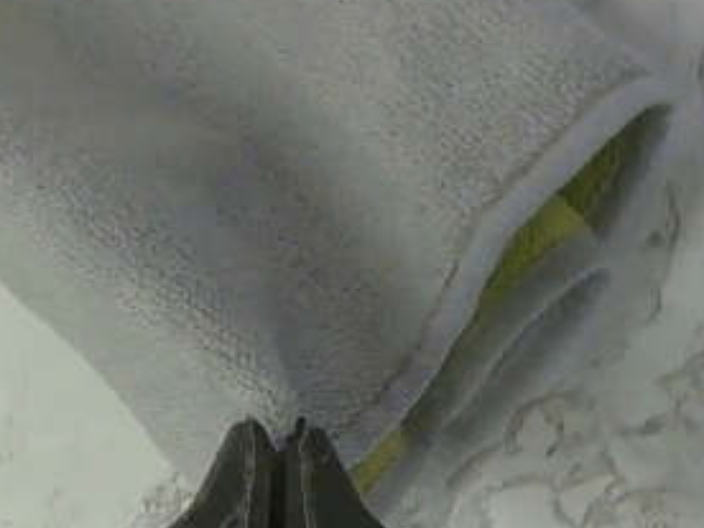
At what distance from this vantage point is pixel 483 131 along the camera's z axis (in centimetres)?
16.9

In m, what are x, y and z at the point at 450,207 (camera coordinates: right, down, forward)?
(0.016, -0.009, 0.168)

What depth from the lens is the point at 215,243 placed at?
0.164 m

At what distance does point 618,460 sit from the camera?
18.3cm

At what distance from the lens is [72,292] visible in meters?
0.169

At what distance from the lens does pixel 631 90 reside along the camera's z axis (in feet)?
0.536

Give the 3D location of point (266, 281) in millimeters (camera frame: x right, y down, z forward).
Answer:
(-14, 3, 162)

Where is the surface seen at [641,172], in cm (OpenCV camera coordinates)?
(5.1, -1.6, 18.0)

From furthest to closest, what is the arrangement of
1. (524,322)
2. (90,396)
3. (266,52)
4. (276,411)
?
(90,396), (266,52), (524,322), (276,411)

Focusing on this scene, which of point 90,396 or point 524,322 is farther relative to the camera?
point 90,396

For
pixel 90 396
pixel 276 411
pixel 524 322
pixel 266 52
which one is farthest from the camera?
pixel 90 396

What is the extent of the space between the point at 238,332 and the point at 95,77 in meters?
0.072

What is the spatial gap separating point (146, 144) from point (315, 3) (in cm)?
4.3

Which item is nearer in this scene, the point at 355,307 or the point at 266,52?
the point at 355,307

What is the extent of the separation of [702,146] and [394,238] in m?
0.055

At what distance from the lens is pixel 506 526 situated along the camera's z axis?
194mm

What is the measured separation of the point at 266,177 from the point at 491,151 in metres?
0.041

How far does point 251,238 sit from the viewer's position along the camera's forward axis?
168 millimetres

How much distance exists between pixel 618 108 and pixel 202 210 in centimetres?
7.0

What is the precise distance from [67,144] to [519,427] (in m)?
0.099

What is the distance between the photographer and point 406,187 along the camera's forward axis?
0.173m

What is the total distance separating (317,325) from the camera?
16.0cm
